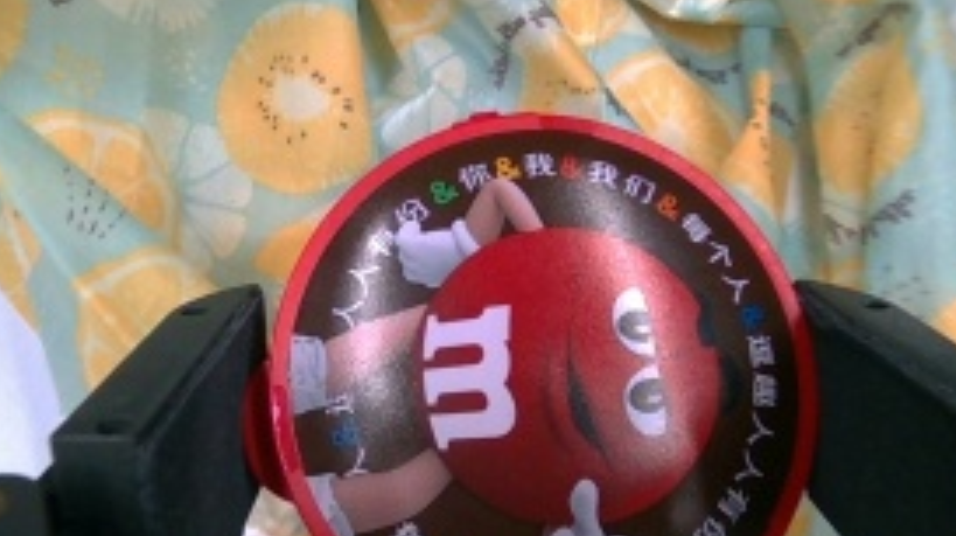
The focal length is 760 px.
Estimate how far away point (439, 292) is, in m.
0.09
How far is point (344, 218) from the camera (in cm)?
8.7
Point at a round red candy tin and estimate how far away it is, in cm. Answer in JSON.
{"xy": [541, 355], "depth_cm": 8.6}
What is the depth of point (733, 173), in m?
0.20
